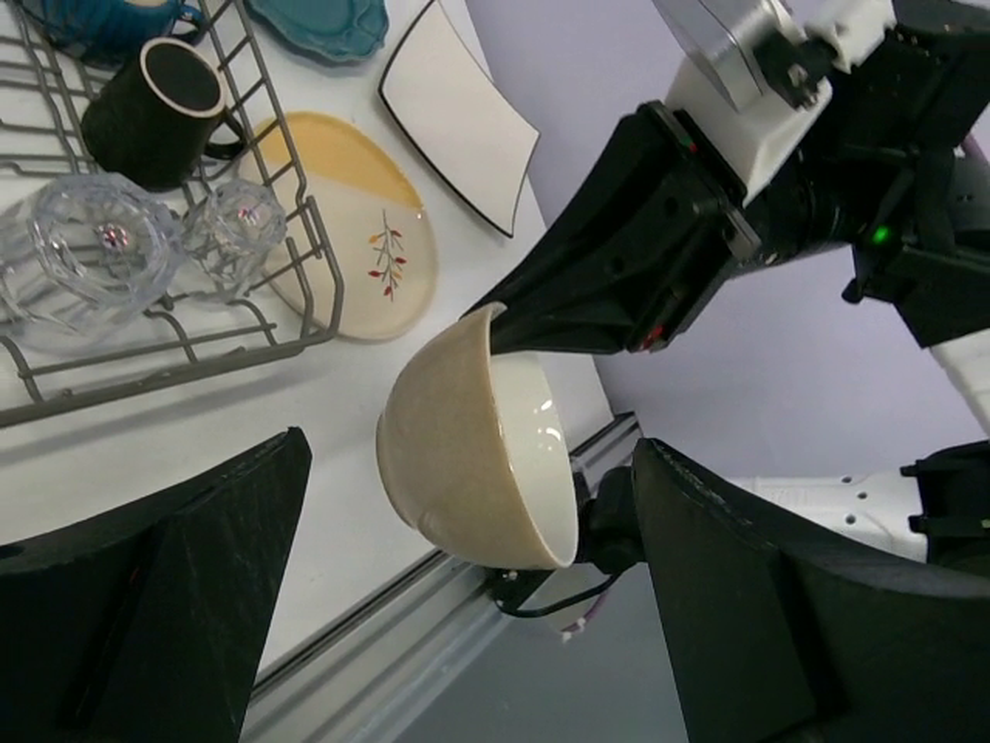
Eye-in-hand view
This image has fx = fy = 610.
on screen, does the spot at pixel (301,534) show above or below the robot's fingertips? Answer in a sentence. The spot at pixel (301,534) appears below the robot's fingertips in the frame.
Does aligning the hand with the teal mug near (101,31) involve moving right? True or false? false
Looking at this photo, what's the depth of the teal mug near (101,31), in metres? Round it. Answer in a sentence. It's roughly 0.37 m from the lens.
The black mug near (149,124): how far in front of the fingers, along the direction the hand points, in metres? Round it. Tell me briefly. Close to 0.25 m.
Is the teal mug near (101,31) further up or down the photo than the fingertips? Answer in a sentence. In the photo, the teal mug near (101,31) appears further up.
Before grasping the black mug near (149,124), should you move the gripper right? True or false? false
